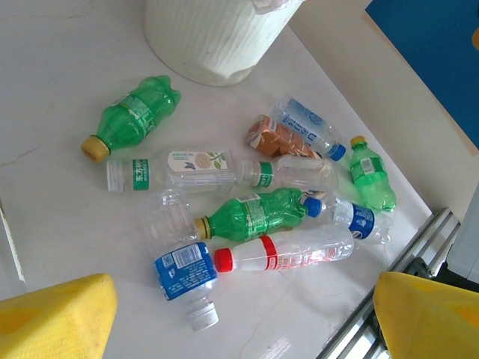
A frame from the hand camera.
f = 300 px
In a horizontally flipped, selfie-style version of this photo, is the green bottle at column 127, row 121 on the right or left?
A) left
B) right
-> B
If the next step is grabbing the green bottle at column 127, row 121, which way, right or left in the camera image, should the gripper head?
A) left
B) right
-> A
